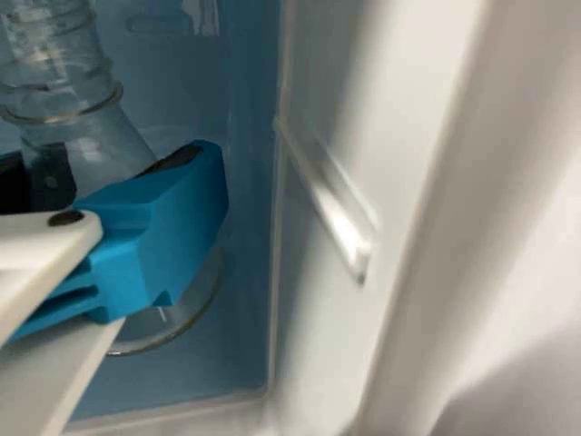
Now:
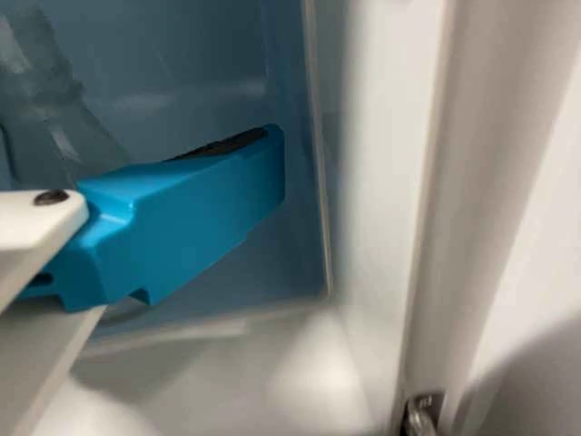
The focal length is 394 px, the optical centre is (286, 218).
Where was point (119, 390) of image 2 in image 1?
out of view
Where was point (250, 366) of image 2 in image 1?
out of view
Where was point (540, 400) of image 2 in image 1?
out of view
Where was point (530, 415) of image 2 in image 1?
out of view
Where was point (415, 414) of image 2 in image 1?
out of view
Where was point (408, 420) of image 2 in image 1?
out of view
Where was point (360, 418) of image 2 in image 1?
out of view
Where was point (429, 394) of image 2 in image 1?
out of view
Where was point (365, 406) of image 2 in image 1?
out of view
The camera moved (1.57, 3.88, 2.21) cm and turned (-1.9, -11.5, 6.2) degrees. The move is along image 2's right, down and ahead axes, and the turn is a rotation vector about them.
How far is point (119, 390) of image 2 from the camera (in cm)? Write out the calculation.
In image 1: out of view, so can't triangulate
Estimated depth ~ 17.7 cm
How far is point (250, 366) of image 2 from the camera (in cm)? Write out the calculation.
In image 1: out of view, so can't triangulate
Estimated depth ~ 17.8 cm
